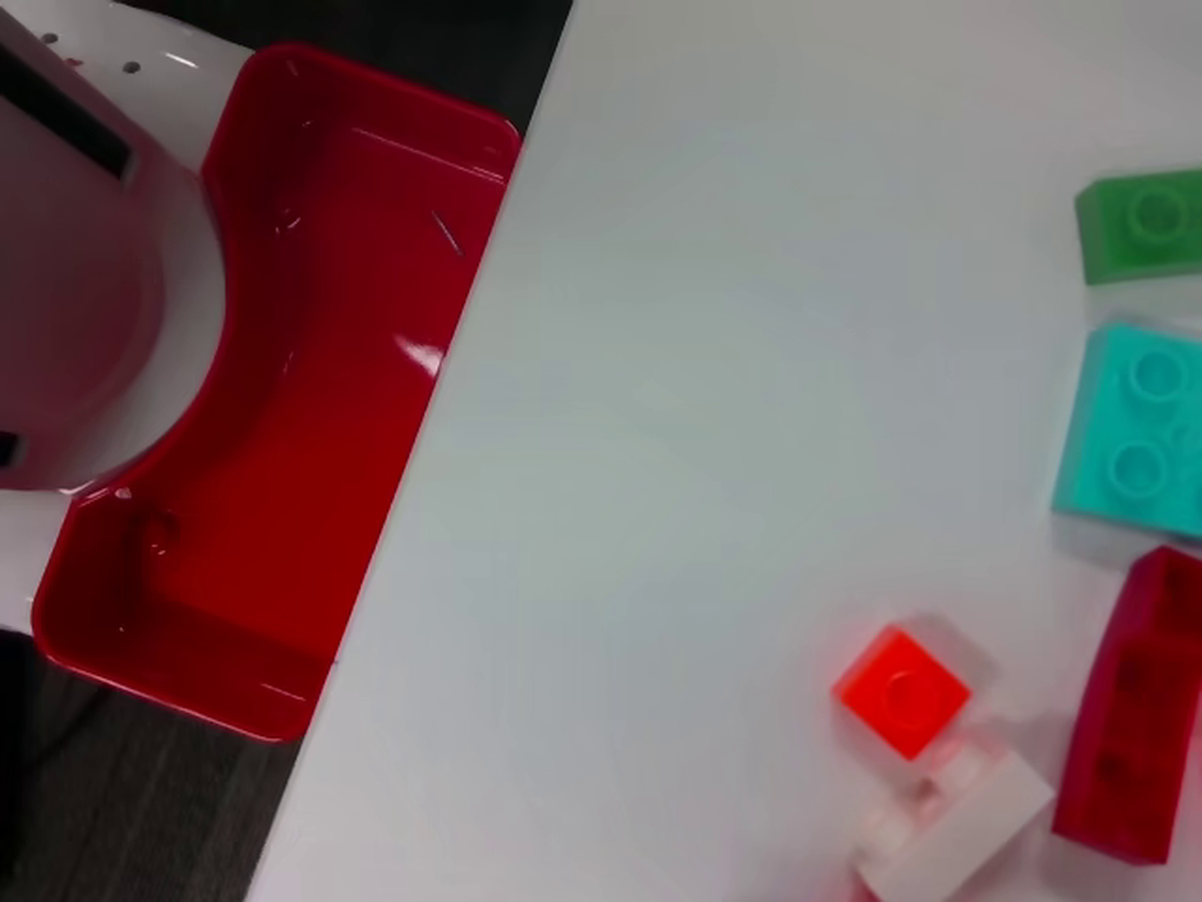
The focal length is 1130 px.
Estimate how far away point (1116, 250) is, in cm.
19.0
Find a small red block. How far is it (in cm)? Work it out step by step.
Position in the image: (898, 690)
Endpoints: (872, 726), (931, 658)
Span in pixels = sqrt((931 - 872)^2 + (726 - 658)^2) = 90 px
Actual span: about 1.5 cm
Distance from the camera = focal length * actual span / span in pixels = 1130 * 1.5 / 90 = 18.8 cm
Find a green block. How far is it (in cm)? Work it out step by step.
Position in the image: (1140, 220)
Endpoints: (1137, 177), (1148, 276)
Span in pixels = sqrt((1148 - 1137)^2 + (276 - 177)^2) = 100 px
Actual span: about 1.6 cm
Distance from the camera = focal length * actual span / span in pixels = 1130 * 1.6 / 100 = 18.1 cm
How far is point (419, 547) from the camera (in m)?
0.20
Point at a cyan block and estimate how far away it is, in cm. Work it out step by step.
Position in the image: (1133, 450)
Endpoints: (1126, 522), (1165, 334)
Span in pixels = sqrt((1165 - 1126)^2 + (522 - 334)^2) = 192 px
Actual span: about 3.1 cm
Distance from the camera = focal length * actual span / span in pixels = 1130 * 3.1 / 192 = 18.2 cm
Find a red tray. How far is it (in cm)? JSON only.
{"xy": [201, 581], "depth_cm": 68.9}
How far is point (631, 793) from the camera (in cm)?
19.2
